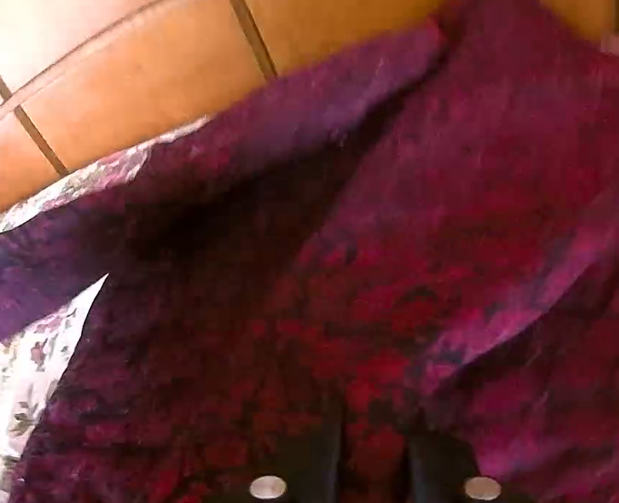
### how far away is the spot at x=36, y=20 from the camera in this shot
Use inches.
Somewhere near 18 inches.

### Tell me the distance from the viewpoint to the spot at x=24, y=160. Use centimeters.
Estimated at 66 centimeters.

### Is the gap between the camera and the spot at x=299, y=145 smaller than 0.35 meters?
yes

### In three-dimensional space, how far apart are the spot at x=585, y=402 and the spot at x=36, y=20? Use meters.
About 0.69 meters apart.

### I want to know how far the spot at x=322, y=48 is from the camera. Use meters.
That's 0.47 meters.

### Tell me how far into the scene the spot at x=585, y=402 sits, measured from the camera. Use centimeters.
The spot at x=585, y=402 sits about 12 centimeters away.

